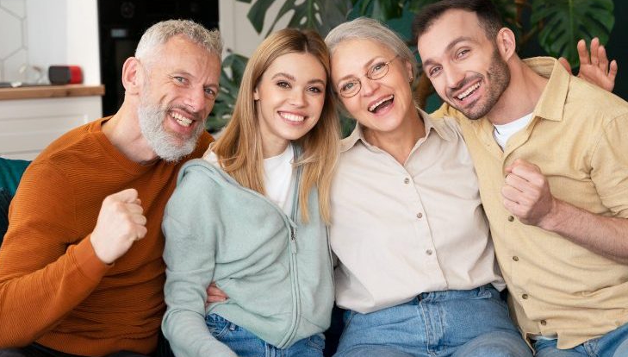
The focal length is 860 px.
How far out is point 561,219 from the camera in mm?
1932

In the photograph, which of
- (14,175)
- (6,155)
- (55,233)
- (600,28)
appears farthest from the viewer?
(6,155)

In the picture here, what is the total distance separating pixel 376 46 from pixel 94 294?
0.90 metres

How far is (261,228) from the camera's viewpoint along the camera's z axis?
2.00 meters

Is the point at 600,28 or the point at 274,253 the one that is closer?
the point at 274,253

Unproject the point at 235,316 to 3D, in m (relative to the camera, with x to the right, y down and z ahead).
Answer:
(-0.18, 0.32, 1.99)

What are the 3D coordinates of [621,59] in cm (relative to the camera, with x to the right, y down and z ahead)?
(198, -76, 557)

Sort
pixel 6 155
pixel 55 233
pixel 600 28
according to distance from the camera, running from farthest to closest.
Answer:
pixel 6 155
pixel 600 28
pixel 55 233

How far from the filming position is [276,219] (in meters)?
2.02

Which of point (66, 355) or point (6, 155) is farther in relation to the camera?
point (6, 155)

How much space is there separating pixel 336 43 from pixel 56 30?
2.83 m

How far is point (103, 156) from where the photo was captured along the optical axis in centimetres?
200

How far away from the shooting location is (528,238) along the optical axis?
206 centimetres

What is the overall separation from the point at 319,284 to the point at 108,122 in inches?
25.8

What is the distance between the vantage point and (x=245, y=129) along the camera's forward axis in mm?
2112

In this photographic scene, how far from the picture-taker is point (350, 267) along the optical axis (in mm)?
2105

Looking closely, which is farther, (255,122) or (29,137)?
(29,137)

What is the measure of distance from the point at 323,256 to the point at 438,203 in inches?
12.2

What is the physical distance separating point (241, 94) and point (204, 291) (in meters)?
0.49

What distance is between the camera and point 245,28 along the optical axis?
4792 millimetres

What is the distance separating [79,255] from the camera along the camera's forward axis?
1.75 m

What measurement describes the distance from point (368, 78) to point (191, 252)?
60 centimetres

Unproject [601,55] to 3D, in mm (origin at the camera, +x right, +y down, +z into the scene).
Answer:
(751, -321, 2258)
